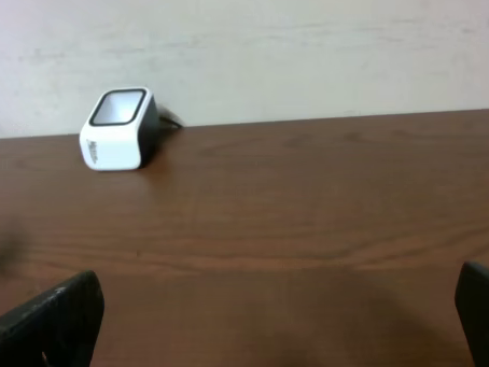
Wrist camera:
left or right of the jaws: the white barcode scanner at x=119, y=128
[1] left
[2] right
[1]
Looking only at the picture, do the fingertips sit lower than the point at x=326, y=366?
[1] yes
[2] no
[2]
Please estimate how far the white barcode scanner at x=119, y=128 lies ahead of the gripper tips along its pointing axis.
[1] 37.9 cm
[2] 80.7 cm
[1]
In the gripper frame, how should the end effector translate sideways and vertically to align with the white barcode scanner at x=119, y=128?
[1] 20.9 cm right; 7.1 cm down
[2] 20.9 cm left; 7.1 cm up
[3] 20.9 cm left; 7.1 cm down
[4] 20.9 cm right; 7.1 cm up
[3]
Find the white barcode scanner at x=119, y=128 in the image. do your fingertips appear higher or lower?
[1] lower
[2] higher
[1]
